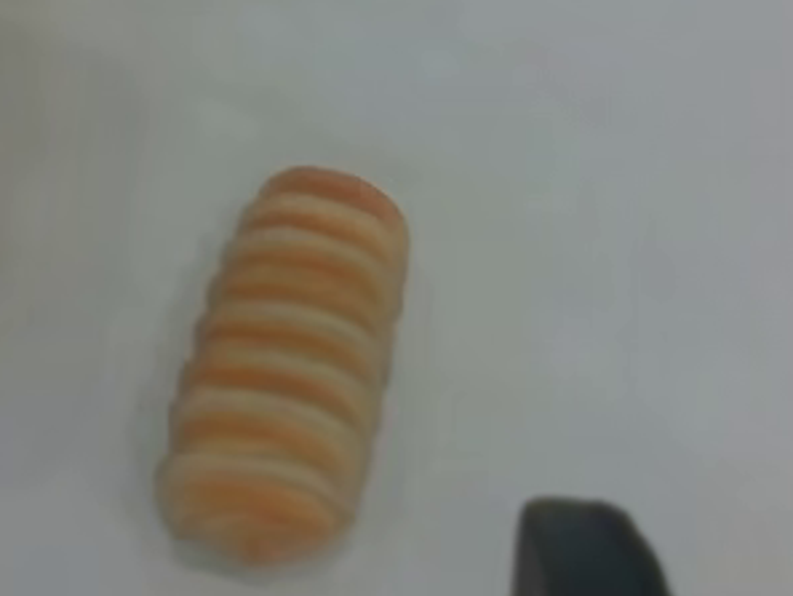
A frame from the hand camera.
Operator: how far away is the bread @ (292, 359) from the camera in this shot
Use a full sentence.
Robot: From the viewpoint of this photo, the bread @ (292, 359) is 19.9 in away.
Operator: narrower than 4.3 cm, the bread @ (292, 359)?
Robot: no
